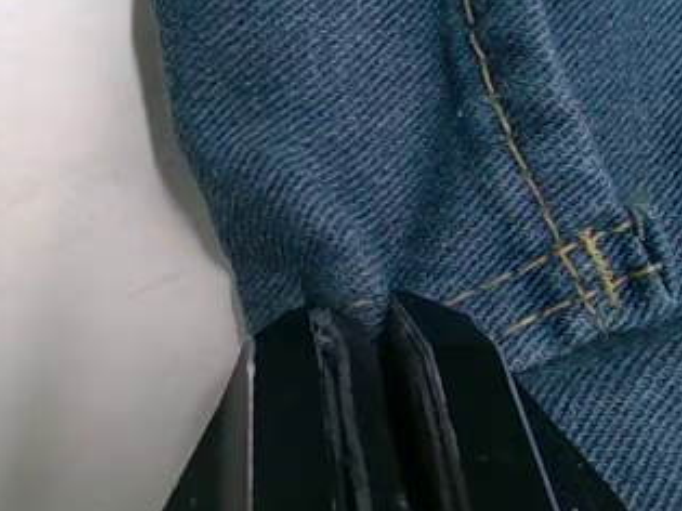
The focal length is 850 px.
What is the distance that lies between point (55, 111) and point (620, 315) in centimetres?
7.6

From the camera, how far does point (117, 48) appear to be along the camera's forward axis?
0.383 feet

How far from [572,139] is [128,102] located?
5.9cm

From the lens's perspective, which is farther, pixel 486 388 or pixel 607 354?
pixel 607 354

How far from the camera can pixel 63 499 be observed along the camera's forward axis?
0.336 feet

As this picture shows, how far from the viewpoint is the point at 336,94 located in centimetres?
9.8

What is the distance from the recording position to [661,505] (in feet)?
0.299

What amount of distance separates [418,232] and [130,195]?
0.040 m

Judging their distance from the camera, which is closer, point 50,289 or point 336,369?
point 336,369

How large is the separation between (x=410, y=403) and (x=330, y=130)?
3.7cm

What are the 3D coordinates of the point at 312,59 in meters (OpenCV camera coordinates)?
(-0.003, -0.022, 0.098)

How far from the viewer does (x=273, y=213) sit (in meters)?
0.095

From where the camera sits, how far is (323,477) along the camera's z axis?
63mm

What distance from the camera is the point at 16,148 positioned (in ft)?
0.361

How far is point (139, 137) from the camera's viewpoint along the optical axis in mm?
115

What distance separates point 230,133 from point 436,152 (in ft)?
0.080

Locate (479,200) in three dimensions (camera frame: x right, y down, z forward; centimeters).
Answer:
(1.6, -0.6, 10.0)

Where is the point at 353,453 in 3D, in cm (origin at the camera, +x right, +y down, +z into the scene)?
(0.1, 1.6, 6.7)

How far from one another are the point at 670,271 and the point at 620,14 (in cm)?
3.4

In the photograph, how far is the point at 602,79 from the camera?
4.17 inches
